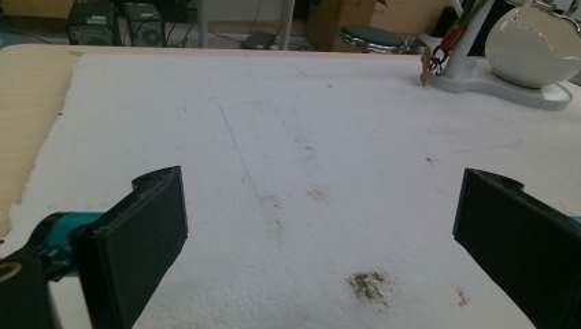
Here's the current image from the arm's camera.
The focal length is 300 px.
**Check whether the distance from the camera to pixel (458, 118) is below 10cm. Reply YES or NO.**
NO

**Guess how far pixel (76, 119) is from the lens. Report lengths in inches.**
Depth: 9.5in.

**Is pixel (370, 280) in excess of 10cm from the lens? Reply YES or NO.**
YES

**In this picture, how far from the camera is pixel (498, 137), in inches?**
Roughly 13.2in.

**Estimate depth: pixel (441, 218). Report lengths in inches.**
Around 8.6in.

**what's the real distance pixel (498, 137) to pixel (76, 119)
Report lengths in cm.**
42.3cm

